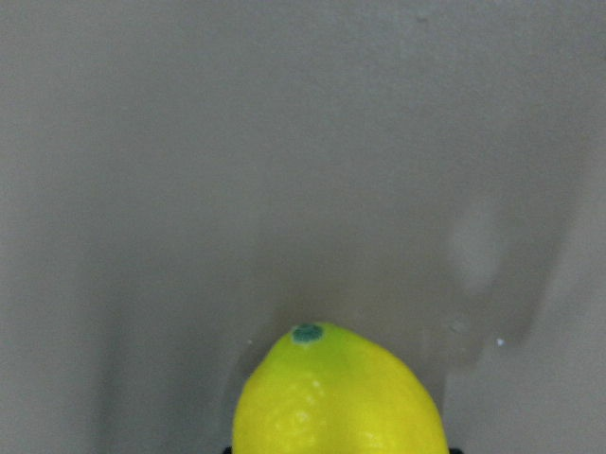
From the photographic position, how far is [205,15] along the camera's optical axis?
126mm

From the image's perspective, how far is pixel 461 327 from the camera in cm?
15.2

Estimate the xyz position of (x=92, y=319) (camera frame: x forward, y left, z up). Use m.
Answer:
(0.161, 0.078, -0.035)

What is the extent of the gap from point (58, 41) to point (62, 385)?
0.127 meters

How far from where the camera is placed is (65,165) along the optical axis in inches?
5.64

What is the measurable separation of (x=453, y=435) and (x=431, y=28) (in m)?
0.144

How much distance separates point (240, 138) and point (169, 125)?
0.023 metres

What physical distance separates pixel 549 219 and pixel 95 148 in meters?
0.147

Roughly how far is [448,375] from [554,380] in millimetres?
38

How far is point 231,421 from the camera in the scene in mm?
171

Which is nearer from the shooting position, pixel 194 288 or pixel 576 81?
pixel 576 81

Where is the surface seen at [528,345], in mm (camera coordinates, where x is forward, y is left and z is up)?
(153, -79, -42)

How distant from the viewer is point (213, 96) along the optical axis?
0.437 feet

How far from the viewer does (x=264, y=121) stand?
135mm

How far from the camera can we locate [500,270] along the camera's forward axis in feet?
0.475

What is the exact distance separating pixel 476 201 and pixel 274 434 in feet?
0.301

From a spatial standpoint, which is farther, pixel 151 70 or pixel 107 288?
pixel 107 288

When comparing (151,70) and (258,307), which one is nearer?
(151,70)

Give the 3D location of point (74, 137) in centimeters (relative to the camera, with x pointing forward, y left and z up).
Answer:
(14.0, 7.4, 2.8)

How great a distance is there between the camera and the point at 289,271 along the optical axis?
0.492 feet

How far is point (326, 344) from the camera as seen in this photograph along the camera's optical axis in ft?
0.430
